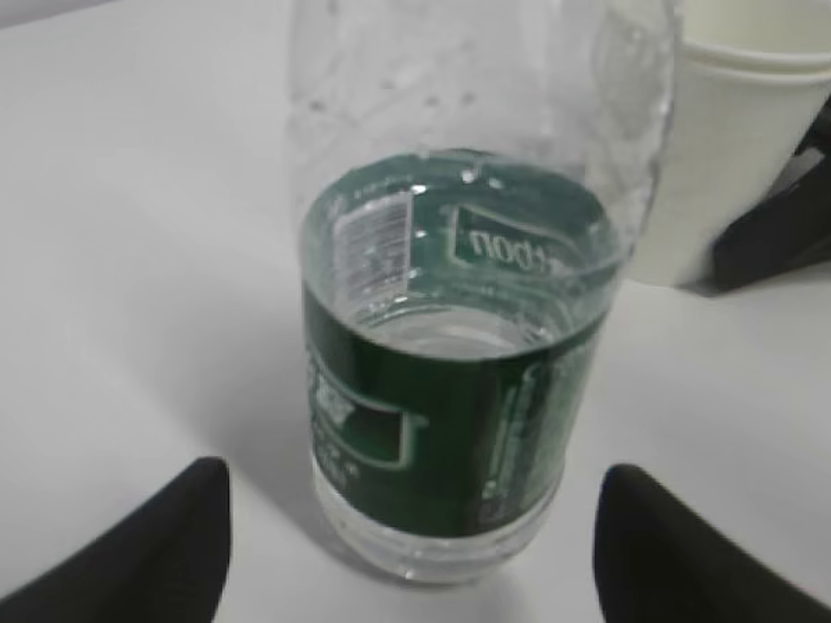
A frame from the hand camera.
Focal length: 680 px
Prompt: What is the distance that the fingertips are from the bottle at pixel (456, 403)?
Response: 2.1 centimetres

